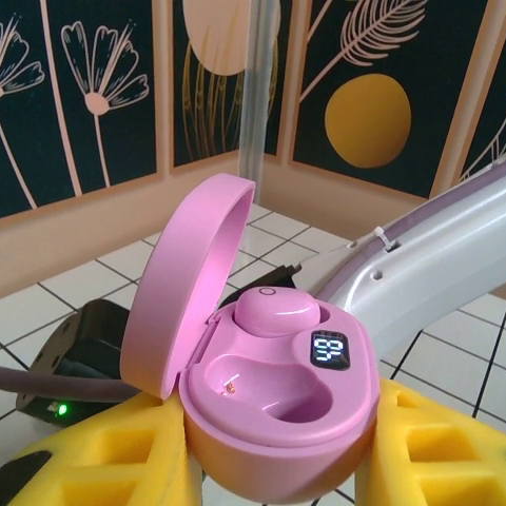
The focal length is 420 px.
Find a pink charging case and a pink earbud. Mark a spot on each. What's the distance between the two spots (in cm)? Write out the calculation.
Pink charging case: at (274, 374), depth ~ 8.5 cm
Pink earbud: at (270, 311), depth ~ 9.8 cm
Offset across the image ~ 1.1 cm
Depth offset = 9.8 - 8.5 = 1.3 cm
Straight-line distance = sqrt(offset across the image**2 + depth offset**2) = sqrt(1.1**2 + 1.3**2) = 1.7 cm
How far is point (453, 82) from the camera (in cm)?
70.7
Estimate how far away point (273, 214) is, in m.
0.934
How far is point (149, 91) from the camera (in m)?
0.694
